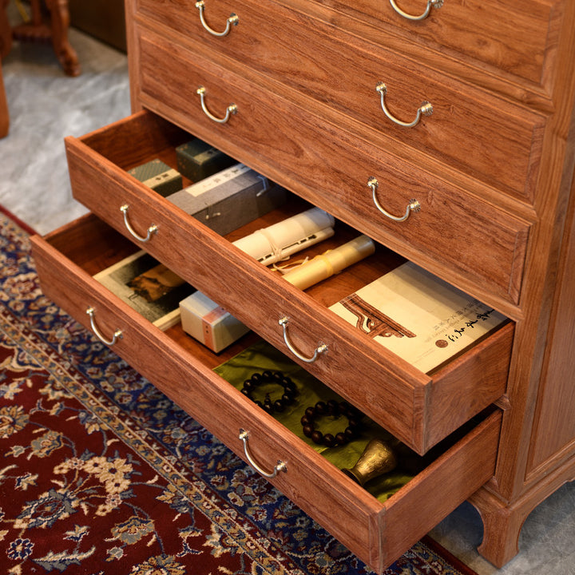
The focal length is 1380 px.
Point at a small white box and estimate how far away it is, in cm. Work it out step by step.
Location: (209, 322)
Edge pixels: (180, 302), (236, 339)
Apparent size = √((236 − 180)² + (339 − 302)²) = 67 px
Actual size ≈ 10.6 cm
Distance = focal length × actual size / apparent size = 1380 × 10.6 / 67 = 218.3 cm
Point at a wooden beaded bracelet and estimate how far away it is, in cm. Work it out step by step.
Location: (334, 412)
Edge pixels: (302, 423), (360, 422)
Apparent size = √((360 − 302)² + (423 − 422)²) = 58 px
Actual size ≈ 8.5 cm
Distance = focal length × actual size / apparent size = 1380 × 8.5 / 58 = 202.2 cm
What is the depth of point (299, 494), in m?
1.920
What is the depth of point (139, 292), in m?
2.258
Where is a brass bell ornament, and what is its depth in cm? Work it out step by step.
Location: (373, 461)
Edge pixels: (351, 478), (391, 447)
Apparent size = √((391 − 351)² + (478 − 447)²) = 51 px
Actual size ≈ 7.0 cm
Distance = focal length × actual size / apparent size = 1380 × 7.0 / 51 = 189.4 cm
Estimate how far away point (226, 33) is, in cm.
199.0
